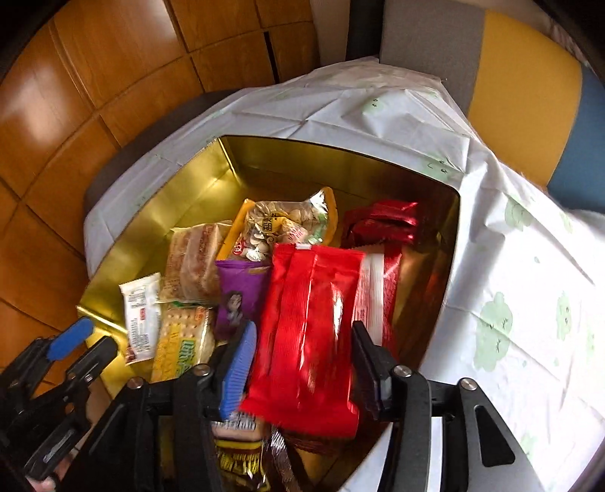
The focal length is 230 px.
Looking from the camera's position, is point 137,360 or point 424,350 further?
point 137,360

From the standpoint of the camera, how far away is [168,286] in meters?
0.190

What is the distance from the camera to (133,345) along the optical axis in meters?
0.164

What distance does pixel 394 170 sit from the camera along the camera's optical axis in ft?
0.568

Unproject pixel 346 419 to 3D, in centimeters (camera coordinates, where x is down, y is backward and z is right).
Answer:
(7.6, -9.4, 2.2)

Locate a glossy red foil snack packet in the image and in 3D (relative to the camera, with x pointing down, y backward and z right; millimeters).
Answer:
[306,329], at (35, -122, 3)

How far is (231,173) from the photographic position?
0.911 ft

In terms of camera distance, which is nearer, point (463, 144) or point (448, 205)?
point (448, 205)

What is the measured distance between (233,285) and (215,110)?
0.490 meters

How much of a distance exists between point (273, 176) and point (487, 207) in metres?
0.252

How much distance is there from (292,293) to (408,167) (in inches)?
8.29

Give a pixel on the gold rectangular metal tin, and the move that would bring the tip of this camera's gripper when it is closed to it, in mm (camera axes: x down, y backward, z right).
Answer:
[151, 212], offset (-94, -87, -167)

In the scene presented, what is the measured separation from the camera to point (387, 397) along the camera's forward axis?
0.067 m

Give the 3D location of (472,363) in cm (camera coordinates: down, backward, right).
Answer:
(7.7, -13.2, 13.3)

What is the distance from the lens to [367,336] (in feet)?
0.330

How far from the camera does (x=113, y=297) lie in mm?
201

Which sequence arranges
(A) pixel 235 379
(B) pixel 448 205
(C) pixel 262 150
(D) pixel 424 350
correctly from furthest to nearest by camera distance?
1. (C) pixel 262 150
2. (B) pixel 448 205
3. (D) pixel 424 350
4. (A) pixel 235 379

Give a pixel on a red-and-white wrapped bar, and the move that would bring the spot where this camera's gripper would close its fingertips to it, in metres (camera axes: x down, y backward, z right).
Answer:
(378,291), offset (-0.019, -0.015, 0.049)

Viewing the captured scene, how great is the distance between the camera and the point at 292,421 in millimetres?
99

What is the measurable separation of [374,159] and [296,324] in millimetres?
148
